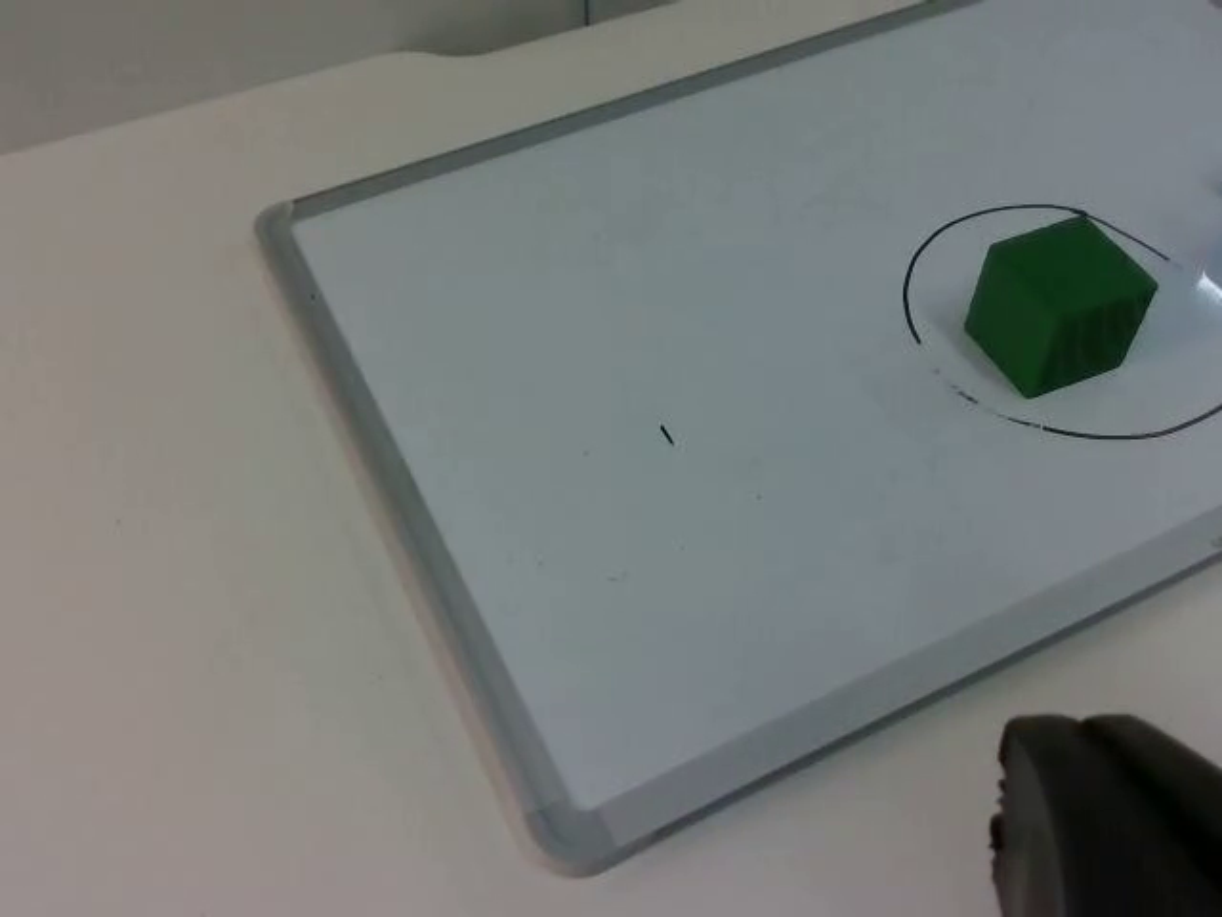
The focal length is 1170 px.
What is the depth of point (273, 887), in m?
0.387
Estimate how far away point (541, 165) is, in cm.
63.3
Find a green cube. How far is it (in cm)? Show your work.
Position in the image: (1062, 297)
Edges: (994, 244), (1116, 366)
Size in pixels = √((1116 - 994)² + (366 - 244)²) = 173 px
Physical size ≈ 7.6 cm
Distance = focal length × physical size / size in pixels = 1170 × 7.6 / 173 = 51.4 cm
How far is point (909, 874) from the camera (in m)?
0.382
